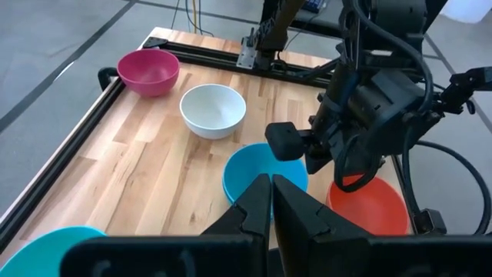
**Work out where to send the fingers, relative to themselves, to reach the blue bowl at (34, 261).**
left: 30.6 centimetres, down: 21.9 centimetres and forward: 16.6 centimetres

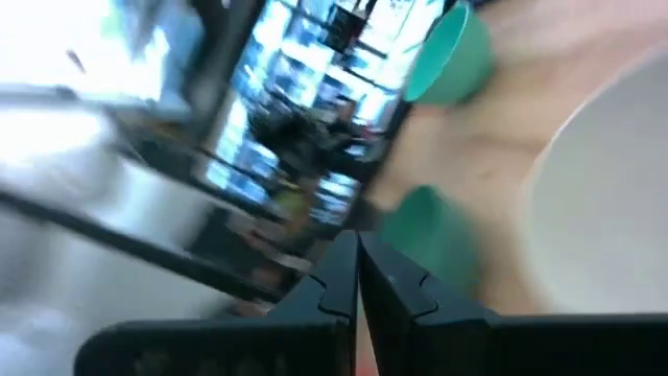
**Work out where to send the fingers, relative to themselves, to reach the teal bowl at (453, 66).**
right: 14.4 centimetres, up: 4.7 centimetres and forward: 36.2 centimetres

